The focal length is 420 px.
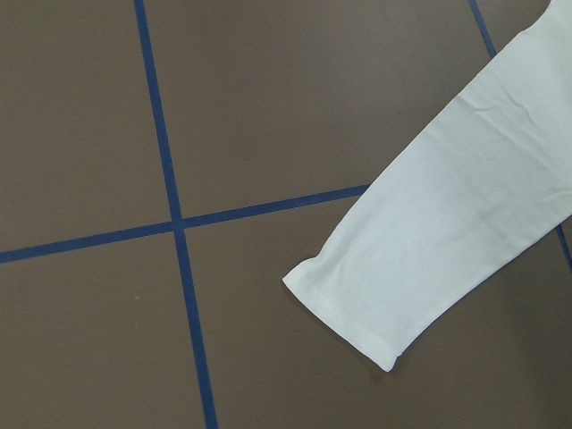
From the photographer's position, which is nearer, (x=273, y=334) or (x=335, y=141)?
(x=273, y=334)

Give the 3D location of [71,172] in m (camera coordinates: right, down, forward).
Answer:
(-0.206, -0.043, 0.397)

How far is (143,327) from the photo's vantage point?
0.372 meters

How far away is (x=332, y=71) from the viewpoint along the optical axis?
46.6cm

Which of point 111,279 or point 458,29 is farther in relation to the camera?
point 458,29

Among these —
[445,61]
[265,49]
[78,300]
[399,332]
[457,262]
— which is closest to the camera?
[78,300]

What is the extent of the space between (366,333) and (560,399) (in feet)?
0.681

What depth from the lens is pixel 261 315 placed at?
0.389 metres

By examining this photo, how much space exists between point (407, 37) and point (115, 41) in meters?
0.329

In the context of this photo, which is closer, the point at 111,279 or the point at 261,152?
the point at 111,279

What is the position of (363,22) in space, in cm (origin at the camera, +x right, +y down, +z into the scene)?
(9.0, -22.9, 48.9)

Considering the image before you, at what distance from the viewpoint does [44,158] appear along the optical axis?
397 mm

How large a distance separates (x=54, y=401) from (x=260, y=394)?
173mm

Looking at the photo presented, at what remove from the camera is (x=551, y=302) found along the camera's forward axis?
43.4 cm

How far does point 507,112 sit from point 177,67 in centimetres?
37.8

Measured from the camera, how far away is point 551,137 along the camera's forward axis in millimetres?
486

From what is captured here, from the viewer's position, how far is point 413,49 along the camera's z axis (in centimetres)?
48.9

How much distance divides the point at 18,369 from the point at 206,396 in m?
0.160

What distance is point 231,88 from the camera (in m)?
0.443

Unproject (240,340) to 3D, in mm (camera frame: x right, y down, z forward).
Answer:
(-42, 113, 381)

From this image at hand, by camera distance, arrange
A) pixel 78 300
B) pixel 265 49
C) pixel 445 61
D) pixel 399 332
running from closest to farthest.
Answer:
pixel 78 300, pixel 399 332, pixel 265 49, pixel 445 61

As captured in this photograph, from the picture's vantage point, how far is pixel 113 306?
0.373 metres

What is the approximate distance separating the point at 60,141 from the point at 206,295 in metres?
0.206
